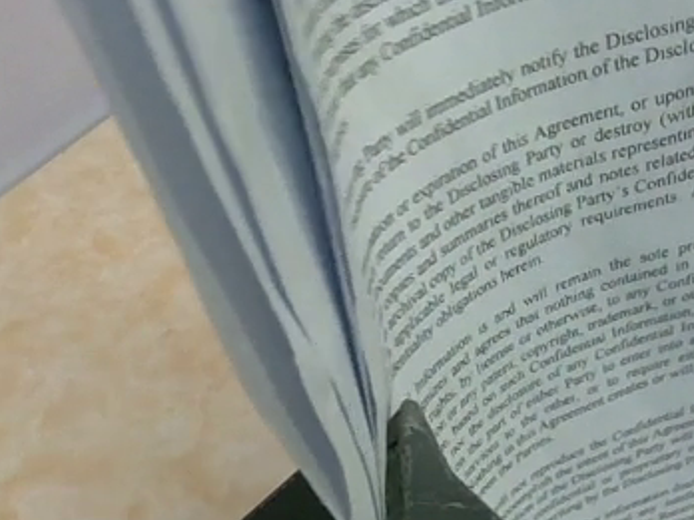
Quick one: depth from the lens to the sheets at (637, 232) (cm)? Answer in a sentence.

Relative to the camera, the sheets at (637, 232) sits at a depth of 17.0 centimeters.

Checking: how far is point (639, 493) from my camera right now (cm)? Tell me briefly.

The camera sees point (639, 493) at a depth of 20.1 centimeters.

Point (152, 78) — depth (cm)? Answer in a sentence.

From the viewpoint of this photo, point (152, 78) is 9.0 centimeters away.

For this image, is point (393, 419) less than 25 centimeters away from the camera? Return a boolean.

true

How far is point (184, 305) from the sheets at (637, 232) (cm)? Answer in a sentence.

Measured point to point, point (184, 305) and the sheets at (637, 232) are 34.1 centimeters apart.

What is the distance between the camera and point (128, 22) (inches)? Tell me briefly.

Looking through the camera, point (128, 22) is about 3.4 inches away.

